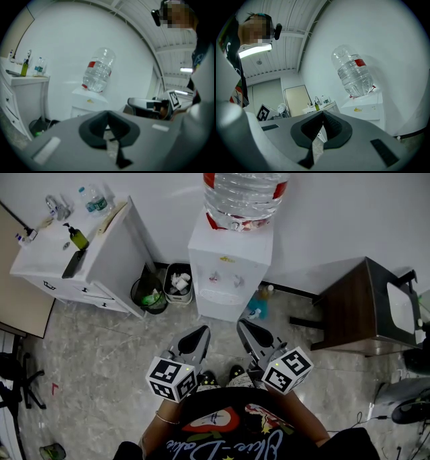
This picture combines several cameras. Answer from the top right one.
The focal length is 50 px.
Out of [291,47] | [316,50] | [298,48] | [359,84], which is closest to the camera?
[359,84]

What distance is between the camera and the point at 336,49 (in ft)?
1.22

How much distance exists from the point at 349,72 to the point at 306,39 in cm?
187.9

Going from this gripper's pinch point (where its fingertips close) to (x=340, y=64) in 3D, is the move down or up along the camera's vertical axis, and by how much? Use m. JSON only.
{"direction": "up", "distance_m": 0.217}

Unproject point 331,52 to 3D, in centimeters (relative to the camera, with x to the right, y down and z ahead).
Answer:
(12.9, -55.5, 75.3)

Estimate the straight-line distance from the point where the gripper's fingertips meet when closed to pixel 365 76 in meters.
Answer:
0.35

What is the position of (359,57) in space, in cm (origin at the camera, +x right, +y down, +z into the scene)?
(27.0, -21.1, 30.3)

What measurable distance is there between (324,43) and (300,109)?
208.6 centimetres

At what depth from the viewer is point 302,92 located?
203.2cm

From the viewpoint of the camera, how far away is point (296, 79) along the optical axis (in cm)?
232.8

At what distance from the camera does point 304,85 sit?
2.22 meters

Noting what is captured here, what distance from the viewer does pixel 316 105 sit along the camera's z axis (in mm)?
839

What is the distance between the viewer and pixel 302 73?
2282mm

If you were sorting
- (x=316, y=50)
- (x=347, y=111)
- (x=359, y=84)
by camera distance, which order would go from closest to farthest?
(x=359, y=84) < (x=347, y=111) < (x=316, y=50)

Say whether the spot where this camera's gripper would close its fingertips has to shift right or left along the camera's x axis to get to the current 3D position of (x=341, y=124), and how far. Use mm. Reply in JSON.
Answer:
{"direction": "right", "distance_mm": 31}

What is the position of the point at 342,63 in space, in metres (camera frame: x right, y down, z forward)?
(0.146, -0.170, 0.357)

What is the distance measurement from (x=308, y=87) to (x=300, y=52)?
1.34m

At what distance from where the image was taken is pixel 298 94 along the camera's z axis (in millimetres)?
1902

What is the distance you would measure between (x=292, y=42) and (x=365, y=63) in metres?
2.06

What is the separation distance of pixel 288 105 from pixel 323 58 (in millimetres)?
1937

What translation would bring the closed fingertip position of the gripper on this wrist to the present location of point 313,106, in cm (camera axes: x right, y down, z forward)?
(-31.8, 60.8, 139.6)

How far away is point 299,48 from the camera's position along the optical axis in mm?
1567

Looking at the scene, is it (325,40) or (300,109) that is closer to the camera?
(325,40)

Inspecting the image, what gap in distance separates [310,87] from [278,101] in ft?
5.25

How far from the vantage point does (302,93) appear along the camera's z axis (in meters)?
2.01

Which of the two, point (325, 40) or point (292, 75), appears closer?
point (325, 40)

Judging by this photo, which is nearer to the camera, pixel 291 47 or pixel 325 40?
pixel 325 40
